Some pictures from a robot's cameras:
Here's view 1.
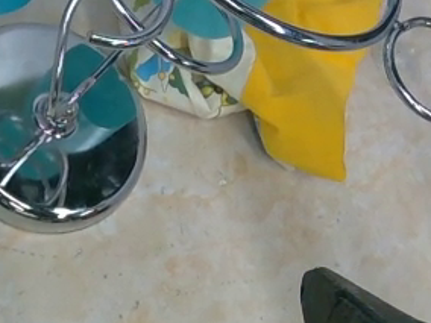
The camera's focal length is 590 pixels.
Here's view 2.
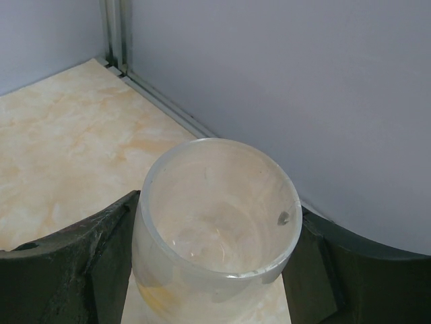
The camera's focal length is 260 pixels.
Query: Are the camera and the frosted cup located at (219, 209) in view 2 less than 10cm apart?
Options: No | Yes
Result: No
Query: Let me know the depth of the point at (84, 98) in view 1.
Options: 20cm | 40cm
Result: 40cm
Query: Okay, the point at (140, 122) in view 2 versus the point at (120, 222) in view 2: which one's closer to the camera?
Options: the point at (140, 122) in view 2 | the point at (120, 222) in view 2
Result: the point at (120, 222) in view 2
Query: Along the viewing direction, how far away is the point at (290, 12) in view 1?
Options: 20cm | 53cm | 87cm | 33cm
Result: 53cm
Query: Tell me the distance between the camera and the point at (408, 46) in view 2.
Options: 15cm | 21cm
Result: 21cm
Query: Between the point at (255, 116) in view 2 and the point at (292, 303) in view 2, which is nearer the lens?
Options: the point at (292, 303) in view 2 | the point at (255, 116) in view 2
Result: the point at (292, 303) in view 2
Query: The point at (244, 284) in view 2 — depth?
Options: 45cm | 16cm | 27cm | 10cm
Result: 10cm
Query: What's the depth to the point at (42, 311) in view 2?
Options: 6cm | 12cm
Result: 6cm
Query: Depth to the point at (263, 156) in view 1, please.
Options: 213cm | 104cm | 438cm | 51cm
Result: 51cm
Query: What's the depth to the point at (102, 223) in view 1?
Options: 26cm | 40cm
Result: 40cm
